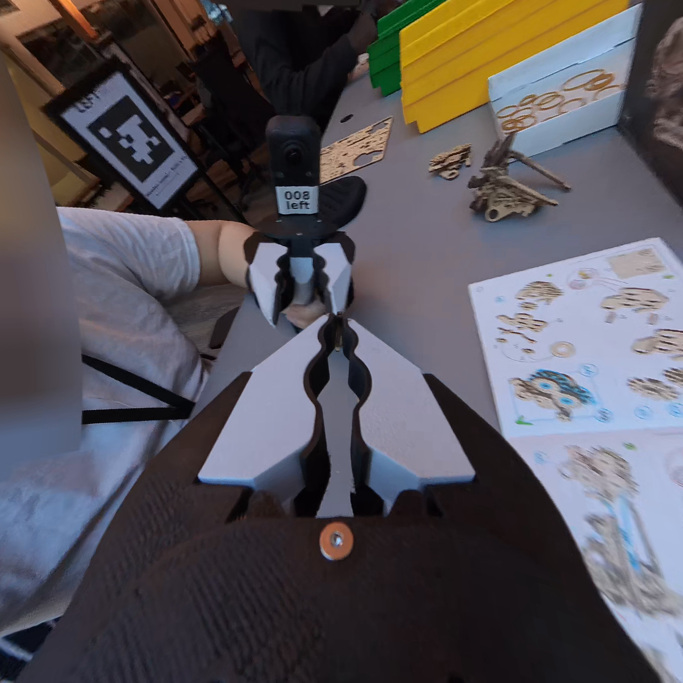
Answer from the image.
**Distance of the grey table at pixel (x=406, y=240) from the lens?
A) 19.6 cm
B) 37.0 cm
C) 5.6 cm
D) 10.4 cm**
B

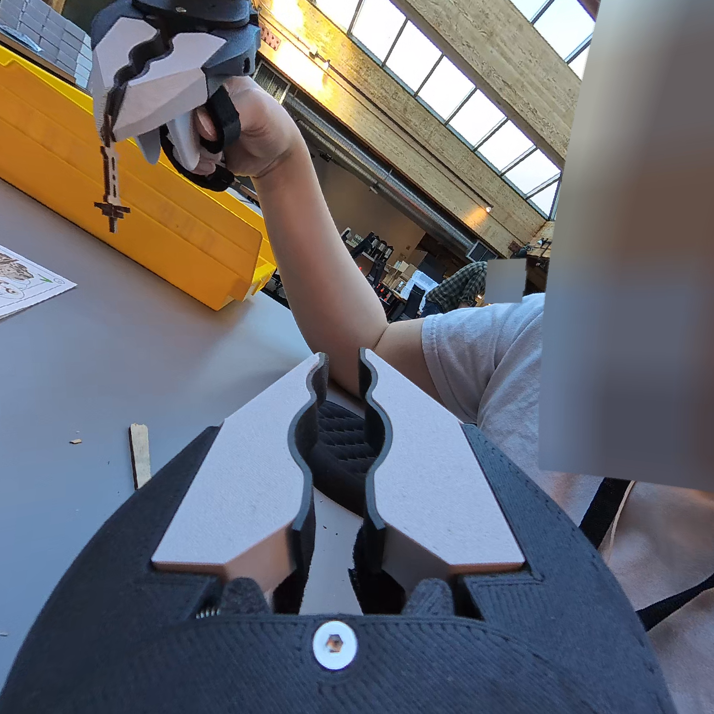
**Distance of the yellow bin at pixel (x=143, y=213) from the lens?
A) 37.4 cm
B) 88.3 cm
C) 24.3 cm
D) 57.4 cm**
A

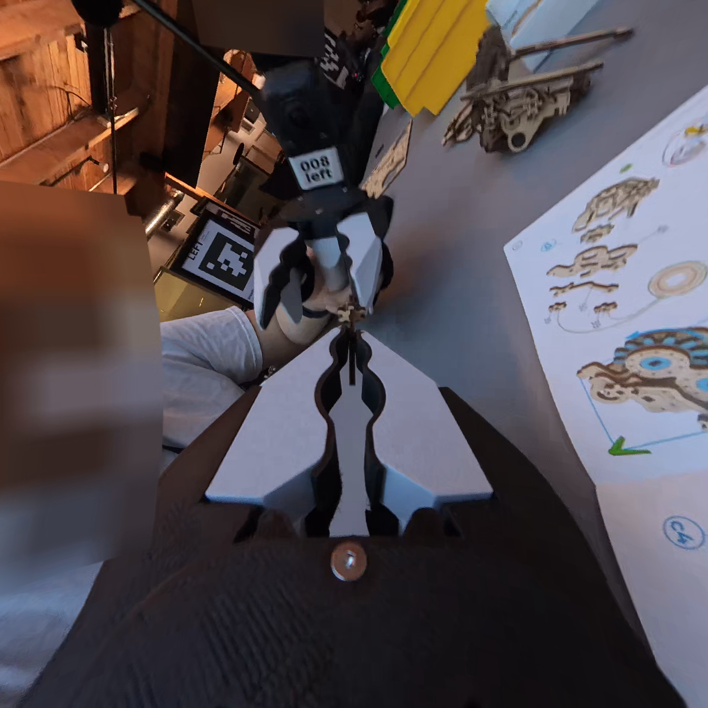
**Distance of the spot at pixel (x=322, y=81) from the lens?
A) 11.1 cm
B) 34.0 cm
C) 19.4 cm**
C

